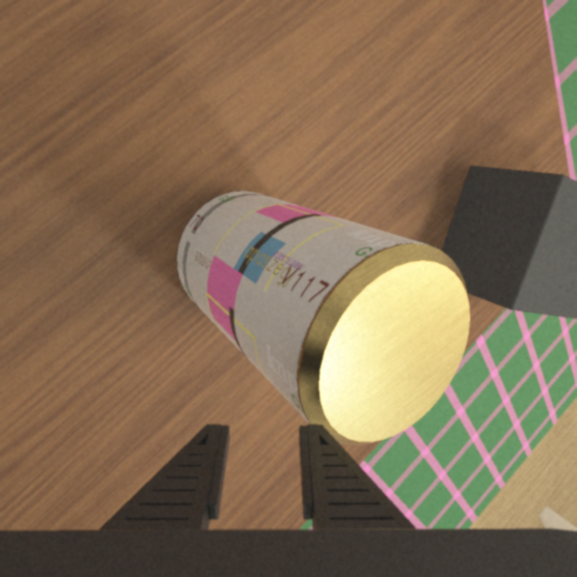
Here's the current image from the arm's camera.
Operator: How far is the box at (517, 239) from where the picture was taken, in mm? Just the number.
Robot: 260
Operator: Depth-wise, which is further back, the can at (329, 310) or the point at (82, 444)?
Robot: point at (82, 444)
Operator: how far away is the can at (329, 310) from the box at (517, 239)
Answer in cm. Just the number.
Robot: 19.7
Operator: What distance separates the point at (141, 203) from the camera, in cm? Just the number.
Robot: 19.6
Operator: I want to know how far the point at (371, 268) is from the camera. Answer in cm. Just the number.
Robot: 11.5
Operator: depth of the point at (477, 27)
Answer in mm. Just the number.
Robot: 260
